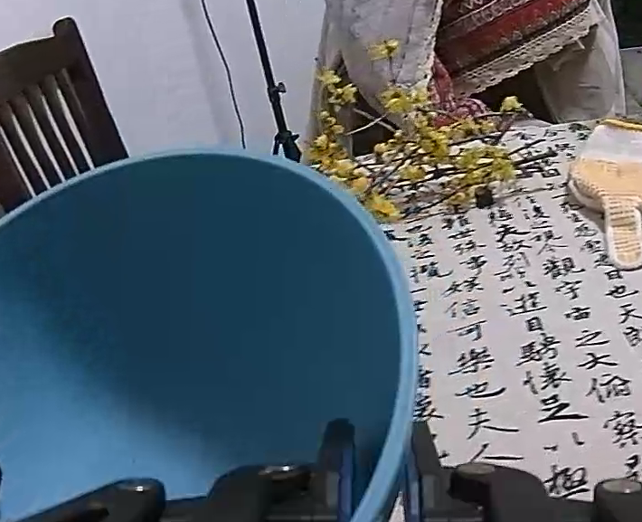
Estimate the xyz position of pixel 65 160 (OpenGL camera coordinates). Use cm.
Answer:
(-45.5, 17.8, -112.7)

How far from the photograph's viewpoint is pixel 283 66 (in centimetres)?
186.9

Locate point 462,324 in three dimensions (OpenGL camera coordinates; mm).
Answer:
(93, -42, -438)

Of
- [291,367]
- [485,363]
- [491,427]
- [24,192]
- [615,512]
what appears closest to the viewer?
[615,512]

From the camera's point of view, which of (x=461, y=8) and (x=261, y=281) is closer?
(x=261, y=281)

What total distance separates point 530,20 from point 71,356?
3.611 feet

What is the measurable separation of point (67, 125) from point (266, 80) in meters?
0.822

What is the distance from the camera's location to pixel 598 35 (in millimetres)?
1183

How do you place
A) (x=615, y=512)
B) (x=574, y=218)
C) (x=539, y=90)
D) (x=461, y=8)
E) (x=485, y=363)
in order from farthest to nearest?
(x=539, y=90)
(x=461, y=8)
(x=574, y=218)
(x=485, y=363)
(x=615, y=512)

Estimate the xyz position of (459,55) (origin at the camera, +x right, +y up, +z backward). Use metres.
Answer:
(0.243, 0.367, -1.144)

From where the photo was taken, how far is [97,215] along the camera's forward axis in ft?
0.623

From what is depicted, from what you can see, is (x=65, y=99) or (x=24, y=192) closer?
(x=24, y=192)

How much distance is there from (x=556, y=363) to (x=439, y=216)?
23.5 centimetres

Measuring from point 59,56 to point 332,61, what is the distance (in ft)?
1.752

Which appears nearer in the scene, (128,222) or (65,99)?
(128,222)

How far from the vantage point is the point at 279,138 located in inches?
76.38

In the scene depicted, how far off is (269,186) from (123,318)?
6.6 centimetres

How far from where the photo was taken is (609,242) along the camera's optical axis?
18.64 inches

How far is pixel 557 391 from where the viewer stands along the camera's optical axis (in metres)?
0.357

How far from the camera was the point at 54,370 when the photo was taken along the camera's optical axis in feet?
0.641

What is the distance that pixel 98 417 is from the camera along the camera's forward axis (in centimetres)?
19.8

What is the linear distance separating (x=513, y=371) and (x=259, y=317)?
24.1 centimetres

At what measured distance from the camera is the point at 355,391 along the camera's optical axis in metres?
0.161
